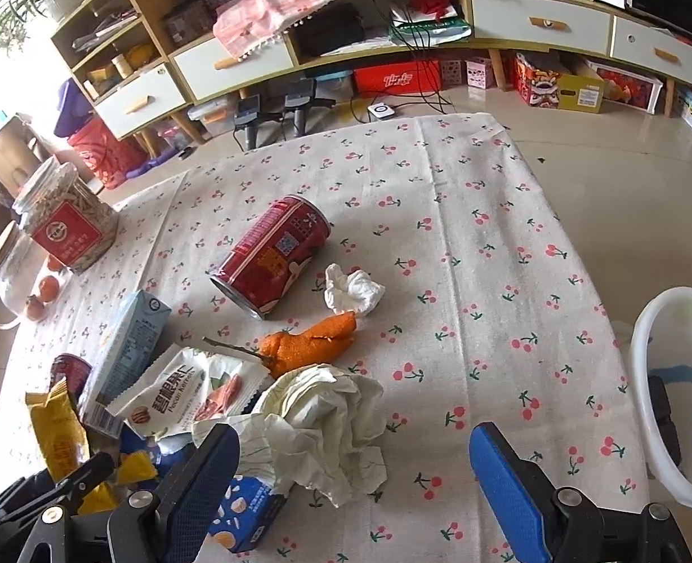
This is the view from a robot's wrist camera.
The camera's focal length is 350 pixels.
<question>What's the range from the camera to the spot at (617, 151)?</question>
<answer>72.8 cm</answer>
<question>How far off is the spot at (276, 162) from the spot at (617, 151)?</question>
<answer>96.1 cm</answer>
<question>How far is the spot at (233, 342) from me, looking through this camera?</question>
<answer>25.4 cm</answer>
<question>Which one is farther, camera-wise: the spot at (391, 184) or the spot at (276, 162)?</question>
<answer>The spot at (276, 162)</answer>
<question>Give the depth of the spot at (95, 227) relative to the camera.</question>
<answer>36.2 cm</answer>
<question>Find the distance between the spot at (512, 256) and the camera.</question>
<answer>24.0 cm</answer>
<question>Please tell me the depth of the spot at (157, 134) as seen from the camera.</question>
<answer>120.9 cm</answer>
